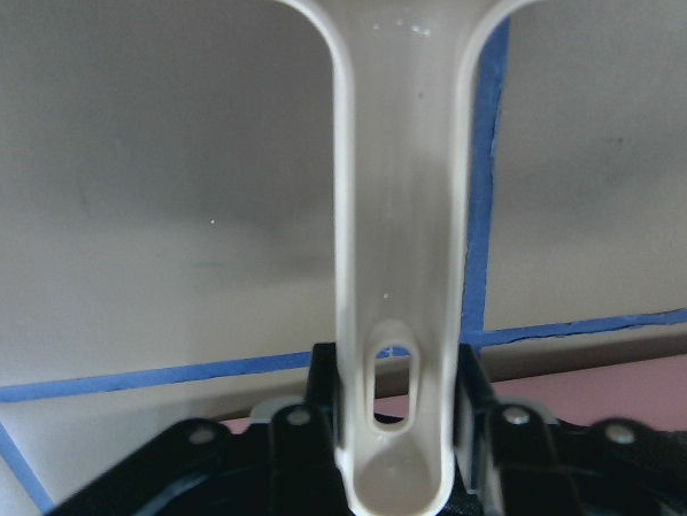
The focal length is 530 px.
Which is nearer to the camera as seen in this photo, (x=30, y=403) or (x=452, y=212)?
(x=452, y=212)

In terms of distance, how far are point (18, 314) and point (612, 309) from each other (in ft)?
0.82

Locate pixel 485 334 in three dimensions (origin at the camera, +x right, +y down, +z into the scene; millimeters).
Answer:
(63, 34, 235)

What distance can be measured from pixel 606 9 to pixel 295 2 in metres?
0.11

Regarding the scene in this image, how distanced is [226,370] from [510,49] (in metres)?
0.17

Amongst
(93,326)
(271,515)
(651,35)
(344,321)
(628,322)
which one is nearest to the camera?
(271,515)

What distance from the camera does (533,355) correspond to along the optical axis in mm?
243

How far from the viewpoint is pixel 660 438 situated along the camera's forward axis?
0.10 meters

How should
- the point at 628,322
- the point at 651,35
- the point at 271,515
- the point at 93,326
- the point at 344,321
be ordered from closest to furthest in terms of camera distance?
the point at 271,515, the point at 344,321, the point at 651,35, the point at 93,326, the point at 628,322

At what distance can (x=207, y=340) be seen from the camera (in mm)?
225

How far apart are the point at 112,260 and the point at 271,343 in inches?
2.82

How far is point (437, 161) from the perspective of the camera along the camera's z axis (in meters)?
0.15

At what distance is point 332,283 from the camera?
21.7 centimetres

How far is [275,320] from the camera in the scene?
22.2 cm

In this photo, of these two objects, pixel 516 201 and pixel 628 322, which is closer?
pixel 516 201

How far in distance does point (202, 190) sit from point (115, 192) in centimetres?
3.1

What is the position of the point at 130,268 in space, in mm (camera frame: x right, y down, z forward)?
(-82, 4, 206)

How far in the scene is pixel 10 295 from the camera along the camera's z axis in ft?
0.68

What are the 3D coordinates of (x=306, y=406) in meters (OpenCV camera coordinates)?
(-0.008, 0.031, 0.111)

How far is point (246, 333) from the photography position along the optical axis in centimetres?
22.5

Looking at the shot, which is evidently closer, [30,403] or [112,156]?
[112,156]

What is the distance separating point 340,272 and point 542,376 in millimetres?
144

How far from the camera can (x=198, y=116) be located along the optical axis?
182 millimetres
